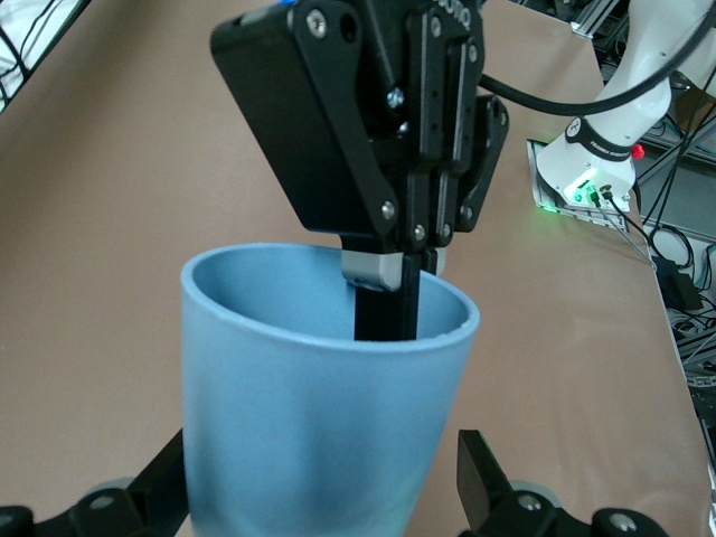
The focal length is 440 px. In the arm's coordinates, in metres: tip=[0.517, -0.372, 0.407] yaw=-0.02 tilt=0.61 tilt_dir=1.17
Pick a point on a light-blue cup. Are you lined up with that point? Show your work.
Light-blue cup: at (314, 425)
Spot straight below the gripper: (334, 437)
Offset right in the picture: about -0.017 m
Offset up in the picture: about -0.003 m
Picture right, in the arm's axes = (cos(yaw), sin(yaw)) = (cos(-0.02), sin(-0.02)) = (1.000, -0.020)
Picture up, in the arm's axes = (-sin(yaw), cos(yaw)) = (0.020, 1.000)
Move = offset right * picture right + offset up * picture up = -0.017 * (1.000, -0.020) + (-0.003) * (0.020, 1.000) = (-0.017, -0.003) m
New position = tip + move = (0.517, -0.372) + (-0.017, -0.003) = (0.500, -0.375) m
Length of the move = sqrt((-0.017)^2 + (-0.003)^2) = 0.017 m
Lined up (within 0.02 m)? 0.017 < 0.02, so yes
